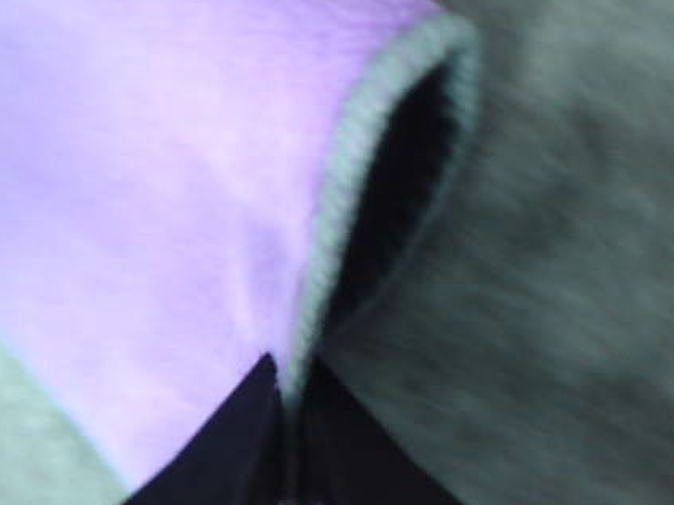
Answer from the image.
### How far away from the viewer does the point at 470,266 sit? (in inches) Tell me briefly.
The distance between the lens and the point at 470,266 is 4.4 in.

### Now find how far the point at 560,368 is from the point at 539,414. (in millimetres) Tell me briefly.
As the crow flies, the point at 539,414 to the point at 560,368 is 8 mm.

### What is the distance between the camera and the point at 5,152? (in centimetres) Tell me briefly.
From the viewpoint of this photo, the point at 5,152 is 19.0 cm away.

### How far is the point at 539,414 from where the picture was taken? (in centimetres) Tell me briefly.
Along the camera's viewing axis, the point at 539,414 is 10.7 cm out.

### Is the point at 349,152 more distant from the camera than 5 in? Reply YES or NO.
NO

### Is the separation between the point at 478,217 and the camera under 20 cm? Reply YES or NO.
YES

